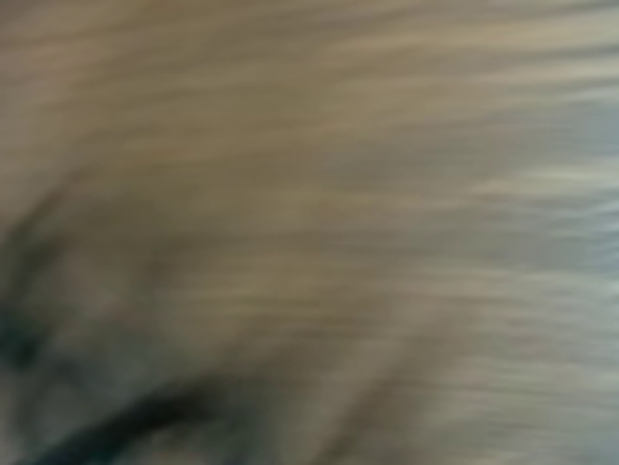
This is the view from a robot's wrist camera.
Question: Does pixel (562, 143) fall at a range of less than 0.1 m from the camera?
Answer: No

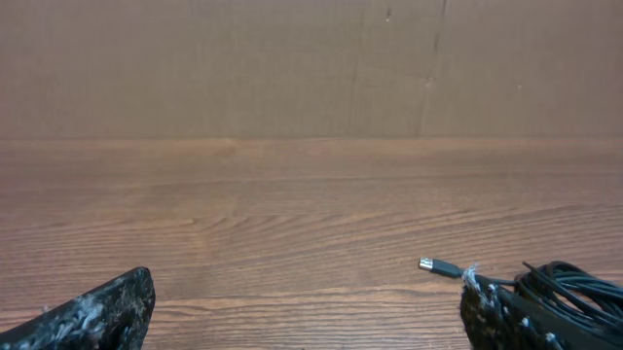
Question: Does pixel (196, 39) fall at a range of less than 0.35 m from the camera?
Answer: No

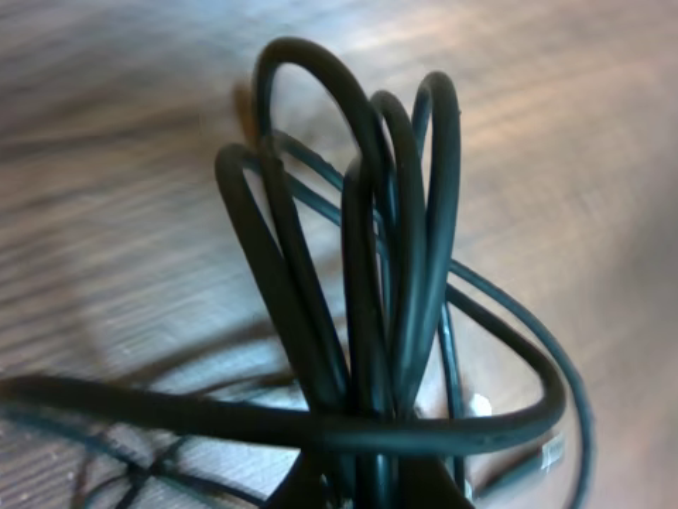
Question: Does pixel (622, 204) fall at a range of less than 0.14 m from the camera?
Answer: No

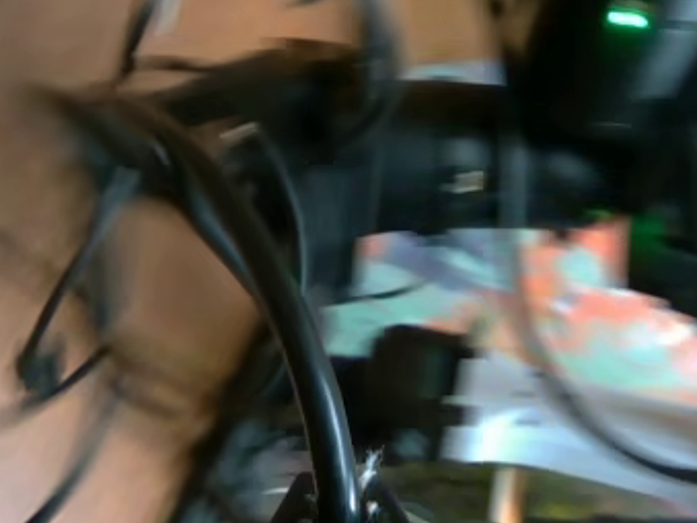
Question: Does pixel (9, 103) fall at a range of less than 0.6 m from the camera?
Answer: Yes

